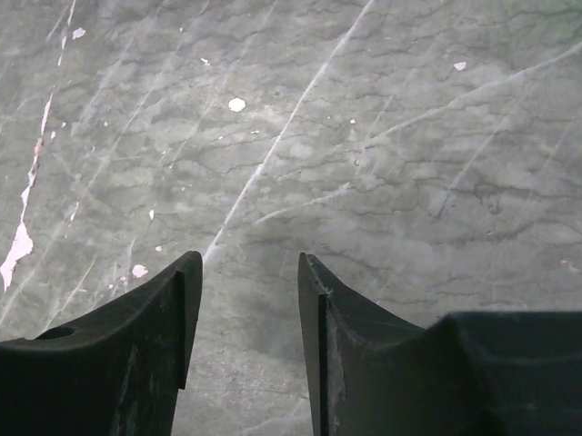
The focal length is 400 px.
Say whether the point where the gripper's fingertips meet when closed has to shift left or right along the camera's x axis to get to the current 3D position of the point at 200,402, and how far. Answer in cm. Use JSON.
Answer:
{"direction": "left", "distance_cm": 2.6}

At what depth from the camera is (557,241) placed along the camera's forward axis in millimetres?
152

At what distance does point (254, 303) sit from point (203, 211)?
0.164 feet

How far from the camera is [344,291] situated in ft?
0.344

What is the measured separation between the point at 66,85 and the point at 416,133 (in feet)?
0.623

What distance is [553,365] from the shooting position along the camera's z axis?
33 millimetres

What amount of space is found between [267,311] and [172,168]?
8.4cm

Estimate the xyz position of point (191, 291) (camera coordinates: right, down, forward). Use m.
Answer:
(-0.034, 0.025, 0.131)

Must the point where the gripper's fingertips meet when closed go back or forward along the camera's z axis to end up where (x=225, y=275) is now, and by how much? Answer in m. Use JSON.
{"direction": "forward", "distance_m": 0.033}

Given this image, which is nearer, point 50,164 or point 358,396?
point 358,396

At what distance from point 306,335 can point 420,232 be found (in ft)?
0.223

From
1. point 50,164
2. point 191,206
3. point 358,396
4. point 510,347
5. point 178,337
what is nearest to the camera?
point 510,347

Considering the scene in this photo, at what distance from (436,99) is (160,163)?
131mm

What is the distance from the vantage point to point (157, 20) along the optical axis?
0.669ft

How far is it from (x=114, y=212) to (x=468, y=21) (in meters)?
0.186

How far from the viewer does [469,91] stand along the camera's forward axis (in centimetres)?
16.4

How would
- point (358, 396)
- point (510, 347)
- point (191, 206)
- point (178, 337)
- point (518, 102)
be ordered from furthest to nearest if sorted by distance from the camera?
point (191, 206), point (518, 102), point (178, 337), point (358, 396), point (510, 347)

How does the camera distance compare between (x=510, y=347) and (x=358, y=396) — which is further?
(x=358, y=396)

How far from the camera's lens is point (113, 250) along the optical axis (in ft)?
0.647

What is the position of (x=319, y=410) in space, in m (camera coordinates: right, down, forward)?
(0.007, 0.049, 0.101)

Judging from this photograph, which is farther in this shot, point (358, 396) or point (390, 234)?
point (390, 234)

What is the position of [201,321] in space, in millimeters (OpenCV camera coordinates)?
(-42, 48, 182)

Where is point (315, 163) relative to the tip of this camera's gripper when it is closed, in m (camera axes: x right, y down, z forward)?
(0.026, -0.042, 0.028)

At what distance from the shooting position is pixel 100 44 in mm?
212

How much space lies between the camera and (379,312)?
0.296 feet

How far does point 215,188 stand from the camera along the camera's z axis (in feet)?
0.613

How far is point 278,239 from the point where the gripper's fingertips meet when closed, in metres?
0.031
